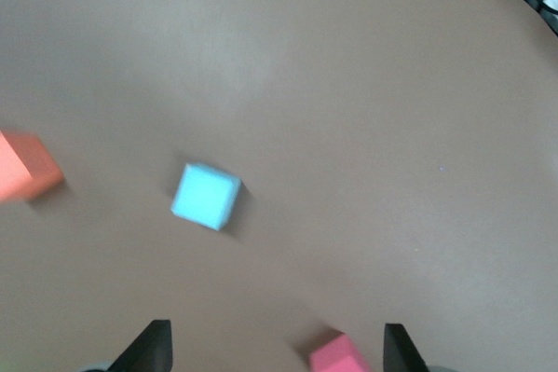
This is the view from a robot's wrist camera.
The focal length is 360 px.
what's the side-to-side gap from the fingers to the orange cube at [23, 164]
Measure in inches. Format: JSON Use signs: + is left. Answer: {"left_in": 13}
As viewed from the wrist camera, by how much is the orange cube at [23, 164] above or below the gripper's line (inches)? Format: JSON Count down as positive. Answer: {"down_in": -3}
